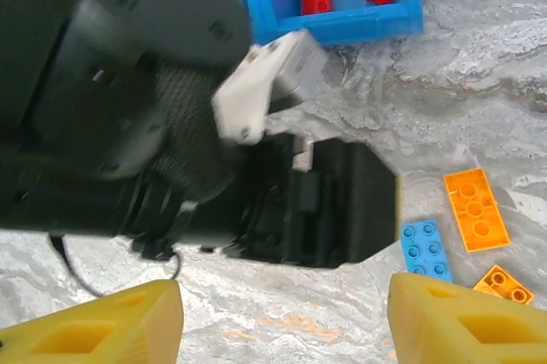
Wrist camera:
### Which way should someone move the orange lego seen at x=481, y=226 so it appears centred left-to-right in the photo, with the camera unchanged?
Left.

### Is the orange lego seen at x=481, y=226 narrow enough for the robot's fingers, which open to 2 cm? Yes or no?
No.

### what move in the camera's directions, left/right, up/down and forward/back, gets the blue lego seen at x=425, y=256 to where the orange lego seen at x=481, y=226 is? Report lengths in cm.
4.1 cm right; 2.6 cm up; 1.0 cm back.

